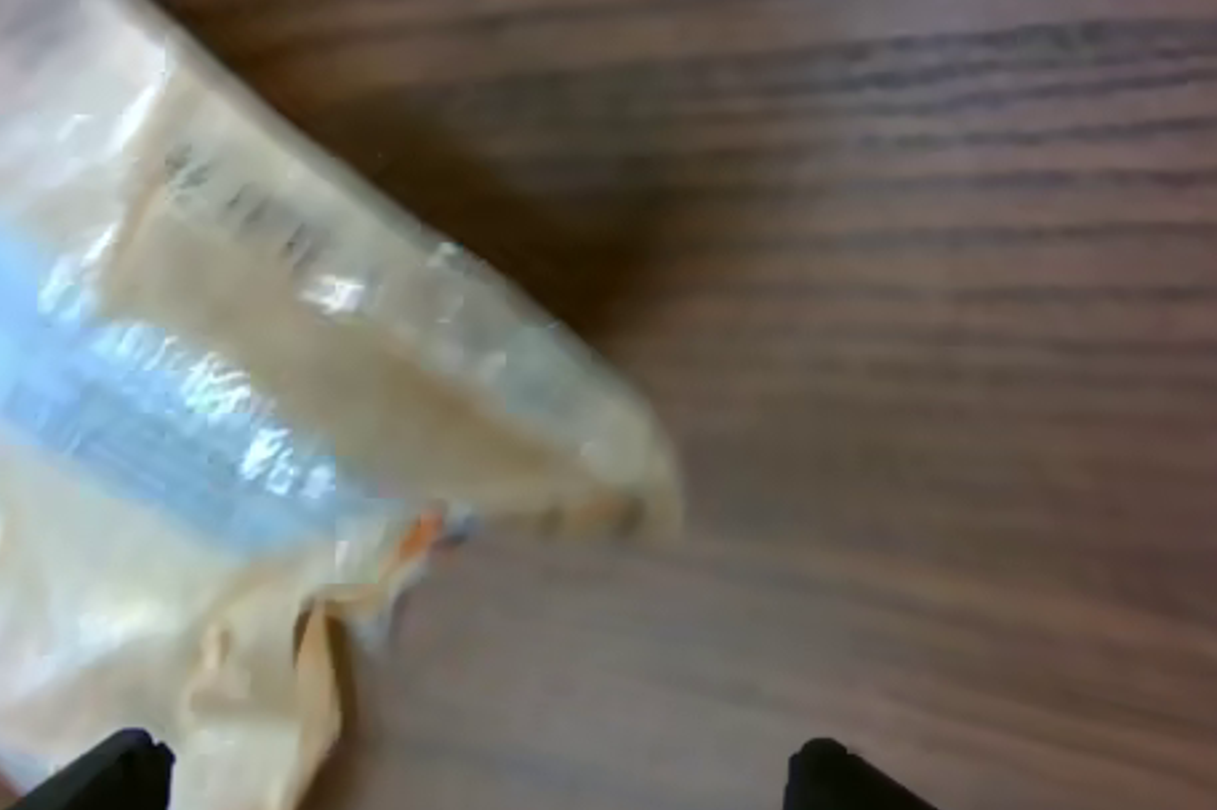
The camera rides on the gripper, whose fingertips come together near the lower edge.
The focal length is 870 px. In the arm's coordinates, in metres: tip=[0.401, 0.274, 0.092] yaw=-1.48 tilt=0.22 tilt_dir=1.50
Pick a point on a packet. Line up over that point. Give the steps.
Packet: at (230, 390)
Spot straight below the gripper: (599, 459)
Offset right in the picture ≈ -0.055 m
Offset up in the picture ≈ 0.026 m
Picture right, in the arm's axes = (cos(yaw), sin(yaw)) = (cos(-1.48), sin(-1.48)) = (0.091, -0.996)
Picture up, in the arm's axes = (-sin(yaw), cos(yaw)) = (0.996, 0.091)
Move = offset right × picture right + offset up × picture up = -0.055 × (0.091, -0.996) + 0.026 × (0.996, 0.091) = (0.021, 0.057) m
Goal = tip + move = (0.401, 0.274) + (0.021, 0.057) = (0.422, 0.331) m
Length of the move = √(0.021² + 0.057²) = 0.061 m
Already lined up (within 0.02 m)? 0.061 ≥ 0.02, so no
